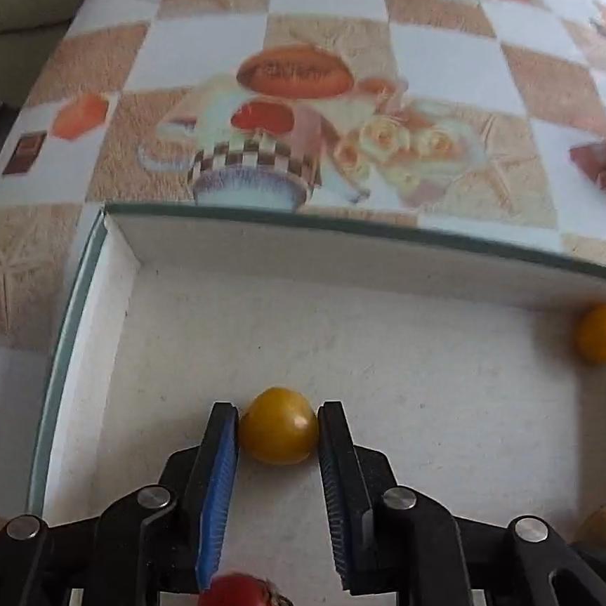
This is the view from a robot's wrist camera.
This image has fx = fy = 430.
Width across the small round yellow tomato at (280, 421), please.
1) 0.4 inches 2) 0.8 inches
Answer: 2
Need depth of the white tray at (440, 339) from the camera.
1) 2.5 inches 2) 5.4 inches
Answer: 2
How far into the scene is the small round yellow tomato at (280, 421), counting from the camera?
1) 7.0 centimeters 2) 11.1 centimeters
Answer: 2
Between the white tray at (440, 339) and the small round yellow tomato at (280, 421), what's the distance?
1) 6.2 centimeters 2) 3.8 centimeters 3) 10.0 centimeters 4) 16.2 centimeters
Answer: 1
